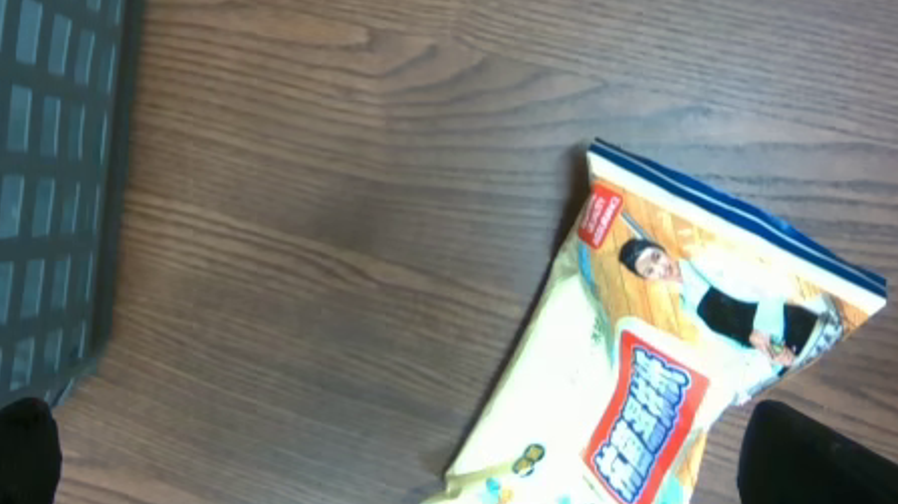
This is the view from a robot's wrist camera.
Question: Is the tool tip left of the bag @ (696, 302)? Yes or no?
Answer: Yes.

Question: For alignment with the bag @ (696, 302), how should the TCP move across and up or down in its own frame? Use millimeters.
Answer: Right by 134 millimeters, then down by 89 millimeters.

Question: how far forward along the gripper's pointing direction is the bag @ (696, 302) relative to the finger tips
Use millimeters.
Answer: 164 millimeters.

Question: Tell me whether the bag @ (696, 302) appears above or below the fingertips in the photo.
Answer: Above.

